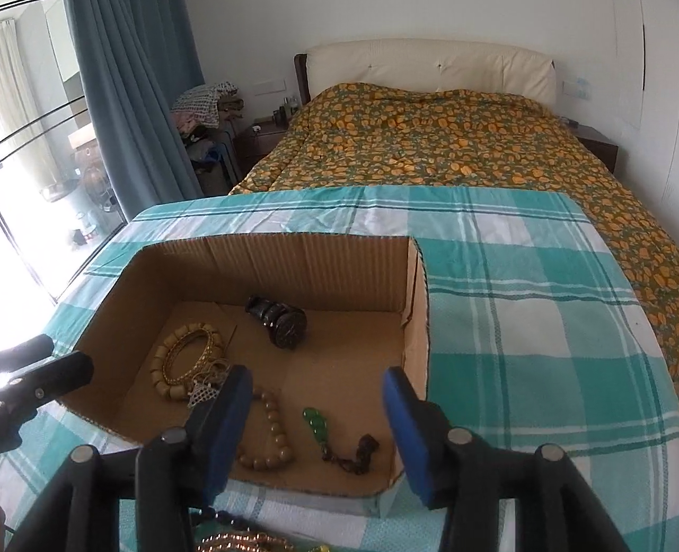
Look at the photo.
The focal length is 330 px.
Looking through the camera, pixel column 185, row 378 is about 26.9 centimetres away.
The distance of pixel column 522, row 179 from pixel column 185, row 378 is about 130.4 centimetres.
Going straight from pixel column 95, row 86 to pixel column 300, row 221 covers 157.2 centimetres.
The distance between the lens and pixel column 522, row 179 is 110.8 centimetres.
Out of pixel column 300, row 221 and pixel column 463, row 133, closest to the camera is pixel column 300, row 221.
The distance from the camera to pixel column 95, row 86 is 108.1 centimetres.
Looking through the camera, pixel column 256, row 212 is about 52.6 centimetres away.
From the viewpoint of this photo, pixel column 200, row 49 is 189.4 centimetres away.
